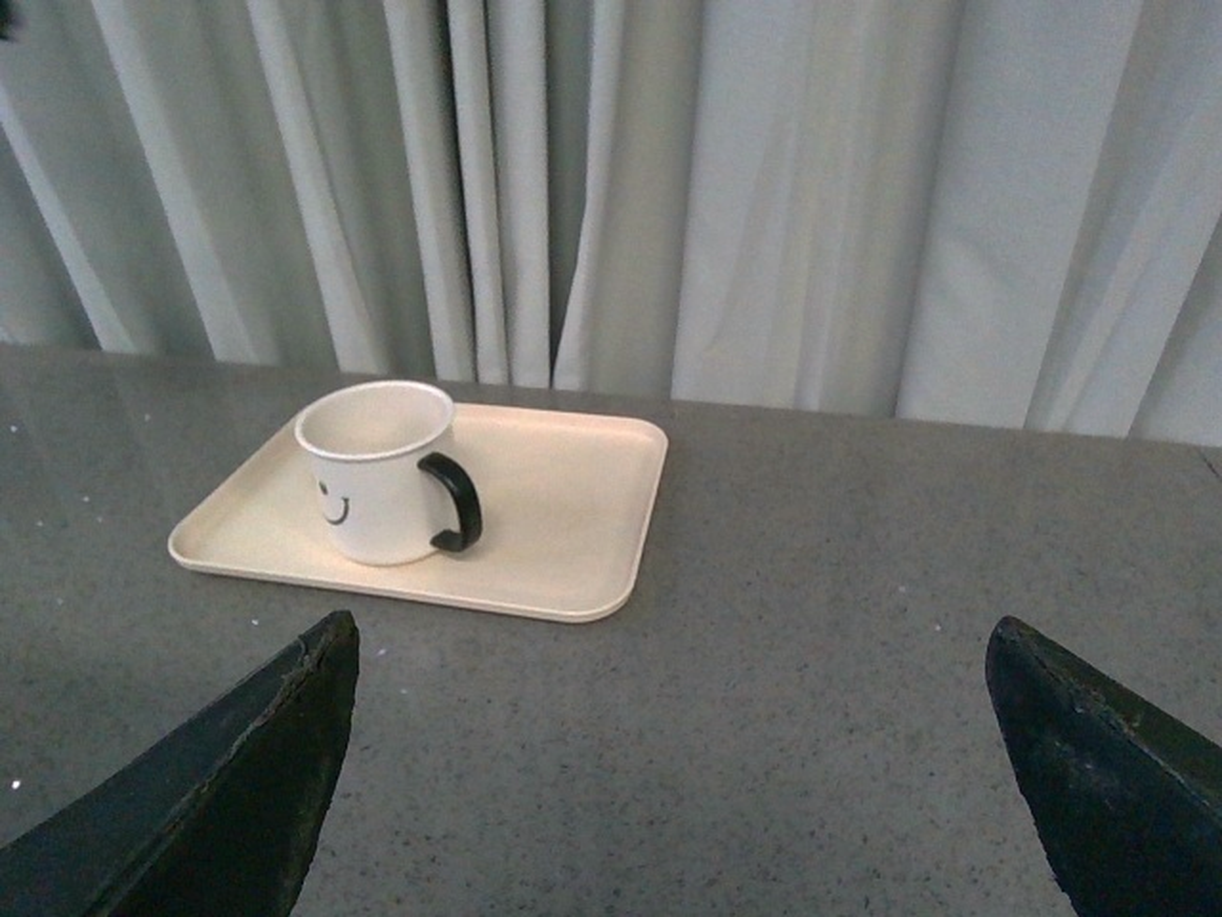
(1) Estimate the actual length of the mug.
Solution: 122 mm
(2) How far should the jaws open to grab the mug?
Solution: 83 mm
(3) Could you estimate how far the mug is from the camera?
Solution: 502 mm
